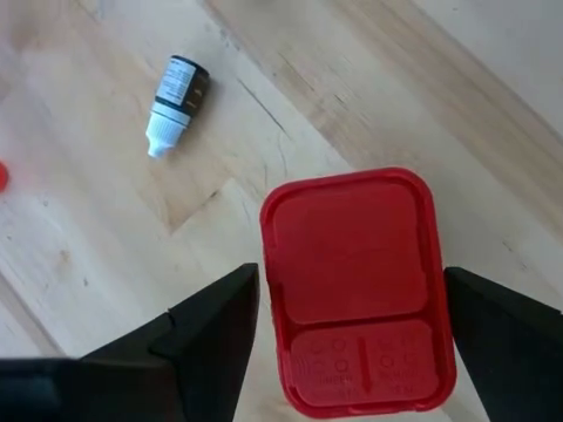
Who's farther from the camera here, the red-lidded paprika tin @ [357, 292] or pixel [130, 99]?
Pixel [130, 99], it's more distant.
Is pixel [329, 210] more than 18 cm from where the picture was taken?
no
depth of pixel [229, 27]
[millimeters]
I'd estimate 196 mm.
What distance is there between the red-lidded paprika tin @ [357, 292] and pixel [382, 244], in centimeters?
I'd say 1.4 cm.
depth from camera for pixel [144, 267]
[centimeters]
20.3 cm or so.
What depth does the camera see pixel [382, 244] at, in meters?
Somewhere near 0.098 m.
